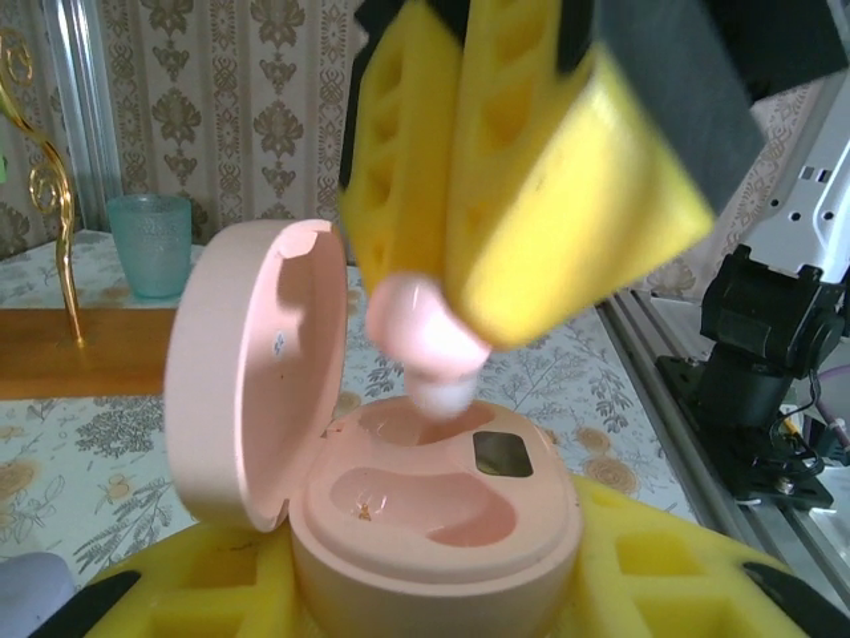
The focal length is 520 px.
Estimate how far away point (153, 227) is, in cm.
50.6
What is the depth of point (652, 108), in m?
0.07
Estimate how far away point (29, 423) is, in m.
0.36
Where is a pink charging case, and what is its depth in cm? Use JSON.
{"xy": [434, 528], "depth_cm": 6.5}
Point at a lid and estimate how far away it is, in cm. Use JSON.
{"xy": [272, 392], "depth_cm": 7.1}
